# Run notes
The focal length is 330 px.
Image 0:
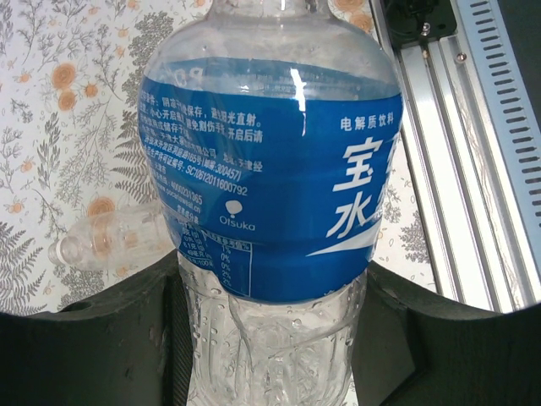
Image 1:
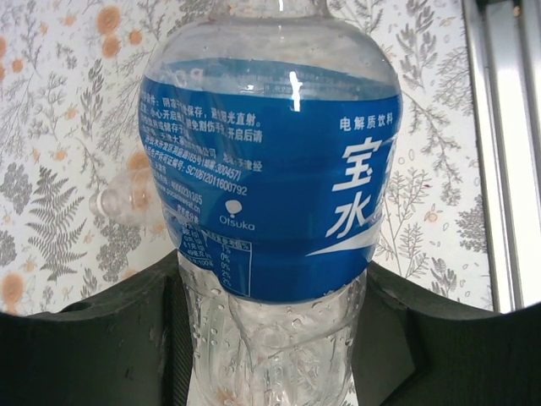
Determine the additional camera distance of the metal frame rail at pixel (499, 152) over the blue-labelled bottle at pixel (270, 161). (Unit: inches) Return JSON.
{"result_in": 9.9}
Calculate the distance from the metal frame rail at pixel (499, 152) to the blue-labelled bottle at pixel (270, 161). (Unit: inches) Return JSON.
{"result_in": 13.2}
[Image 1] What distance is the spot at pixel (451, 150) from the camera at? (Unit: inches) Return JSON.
{"result_in": 12.6}
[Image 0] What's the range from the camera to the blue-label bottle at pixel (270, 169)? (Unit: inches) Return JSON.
{"result_in": 2.3}
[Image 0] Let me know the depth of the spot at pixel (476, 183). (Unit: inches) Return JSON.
{"result_in": 13.3}
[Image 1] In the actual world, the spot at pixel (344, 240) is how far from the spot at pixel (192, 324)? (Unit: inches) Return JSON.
{"result_in": 2.5}
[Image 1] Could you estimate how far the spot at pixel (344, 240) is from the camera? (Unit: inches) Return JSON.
{"result_in": 2.7}
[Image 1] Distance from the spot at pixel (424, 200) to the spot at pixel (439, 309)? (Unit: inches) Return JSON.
{"result_in": 10.9}
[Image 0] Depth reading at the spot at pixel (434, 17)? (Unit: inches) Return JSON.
{"result_in": 14.5}
